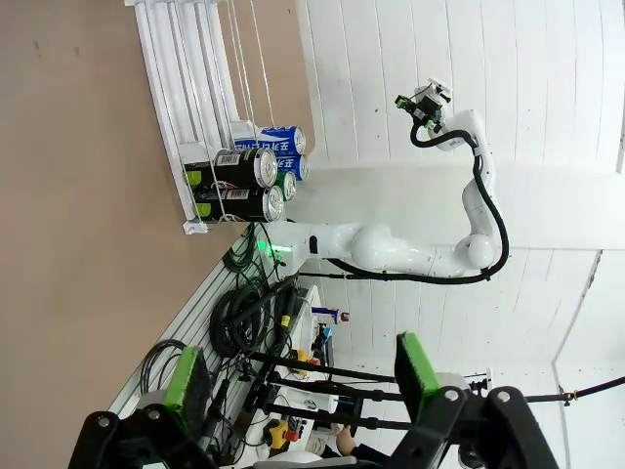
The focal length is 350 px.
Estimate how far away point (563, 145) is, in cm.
165.5
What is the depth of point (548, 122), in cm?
162.9
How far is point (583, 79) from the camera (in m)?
1.415
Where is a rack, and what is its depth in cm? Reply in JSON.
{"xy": [181, 36], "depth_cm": 46.7}
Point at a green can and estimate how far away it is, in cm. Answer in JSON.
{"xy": [285, 181], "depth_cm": 56.0}
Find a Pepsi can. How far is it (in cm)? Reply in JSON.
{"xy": [285, 141], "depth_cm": 59.9}
